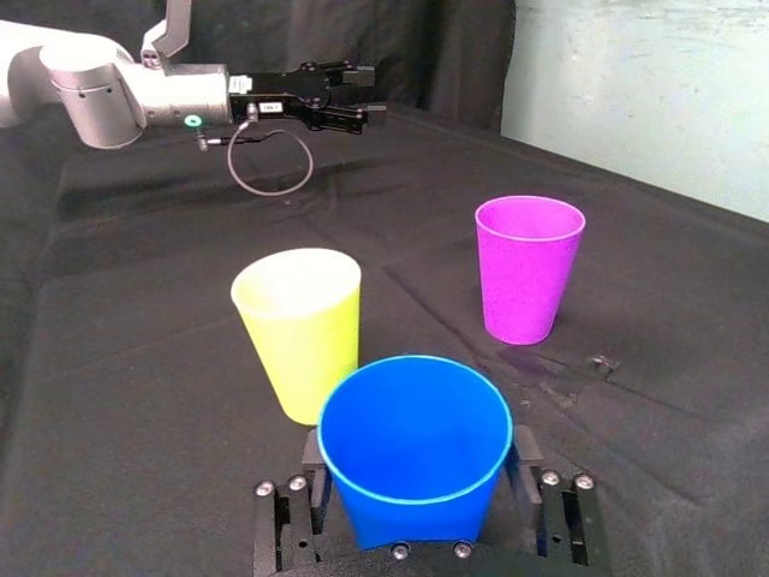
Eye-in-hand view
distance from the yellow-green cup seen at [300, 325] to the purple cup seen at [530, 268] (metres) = 0.134
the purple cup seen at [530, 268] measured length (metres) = 0.095
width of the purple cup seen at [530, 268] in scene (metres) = 0.053
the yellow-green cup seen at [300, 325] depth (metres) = 0.211
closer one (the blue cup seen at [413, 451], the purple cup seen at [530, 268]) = blue cup
